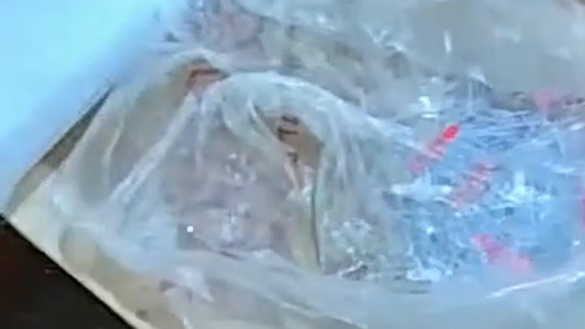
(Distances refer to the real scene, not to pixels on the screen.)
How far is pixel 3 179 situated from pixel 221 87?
0.113 m

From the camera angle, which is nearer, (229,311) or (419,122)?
(229,311)

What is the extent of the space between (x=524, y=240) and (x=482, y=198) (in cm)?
2.8

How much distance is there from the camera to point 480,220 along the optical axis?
15.65 inches

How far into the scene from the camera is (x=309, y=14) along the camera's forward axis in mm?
454

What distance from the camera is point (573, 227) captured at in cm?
39.1

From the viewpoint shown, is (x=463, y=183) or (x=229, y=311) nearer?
(x=229, y=311)

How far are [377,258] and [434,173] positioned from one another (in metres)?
0.049

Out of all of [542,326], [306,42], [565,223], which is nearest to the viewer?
[542,326]

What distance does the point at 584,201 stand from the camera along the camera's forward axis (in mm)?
393

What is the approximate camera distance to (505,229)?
39.4 centimetres

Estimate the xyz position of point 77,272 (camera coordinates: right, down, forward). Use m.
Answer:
(-0.101, 0.052, 0.430)

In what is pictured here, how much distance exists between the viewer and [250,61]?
0.452m

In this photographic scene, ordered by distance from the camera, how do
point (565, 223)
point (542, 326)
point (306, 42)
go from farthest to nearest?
point (306, 42) > point (565, 223) > point (542, 326)

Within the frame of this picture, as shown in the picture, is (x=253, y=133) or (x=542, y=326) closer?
(x=542, y=326)

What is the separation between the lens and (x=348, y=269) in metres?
0.404

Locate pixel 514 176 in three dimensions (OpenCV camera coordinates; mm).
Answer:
(106, 5, 403)

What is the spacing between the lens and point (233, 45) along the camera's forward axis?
1.476 ft

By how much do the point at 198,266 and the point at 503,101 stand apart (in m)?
0.176

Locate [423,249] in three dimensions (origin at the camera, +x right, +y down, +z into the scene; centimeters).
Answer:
(6.2, 4.0, 40.2)

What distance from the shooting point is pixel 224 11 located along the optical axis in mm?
450

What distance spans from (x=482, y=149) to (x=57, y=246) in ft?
0.685

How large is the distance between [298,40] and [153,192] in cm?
12.0
